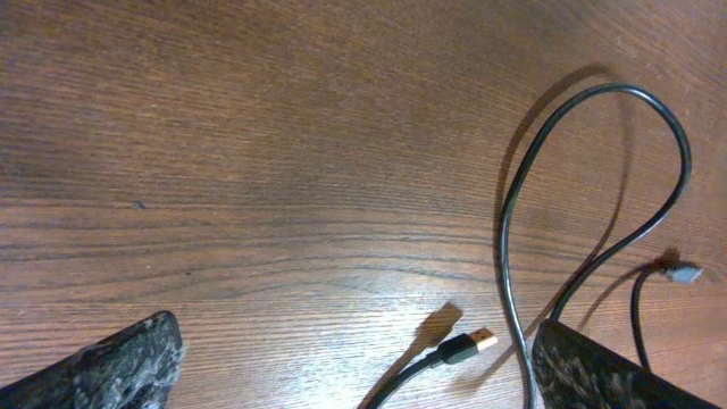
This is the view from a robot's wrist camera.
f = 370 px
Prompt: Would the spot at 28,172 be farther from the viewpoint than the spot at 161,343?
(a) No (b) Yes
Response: (b) Yes

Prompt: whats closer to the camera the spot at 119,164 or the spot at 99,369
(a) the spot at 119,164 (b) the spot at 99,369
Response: (b) the spot at 99,369

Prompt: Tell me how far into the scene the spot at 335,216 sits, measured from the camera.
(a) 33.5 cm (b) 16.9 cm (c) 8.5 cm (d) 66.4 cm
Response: (b) 16.9 cm

